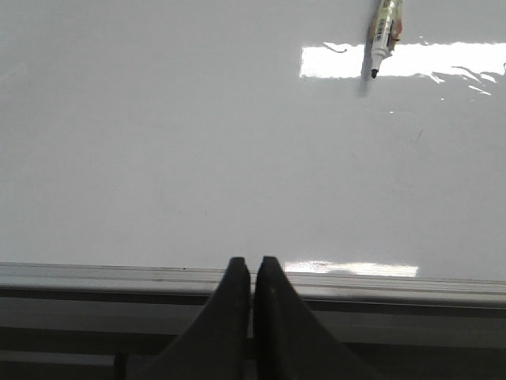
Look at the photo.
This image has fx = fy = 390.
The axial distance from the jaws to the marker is 28.4 cm.
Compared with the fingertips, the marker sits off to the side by 12.7 cm right.
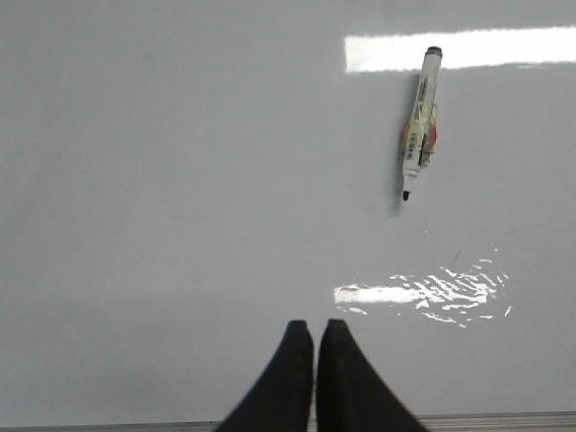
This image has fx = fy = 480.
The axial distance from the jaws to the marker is 30.2 cm.
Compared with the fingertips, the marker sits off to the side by 9.0 cm right.
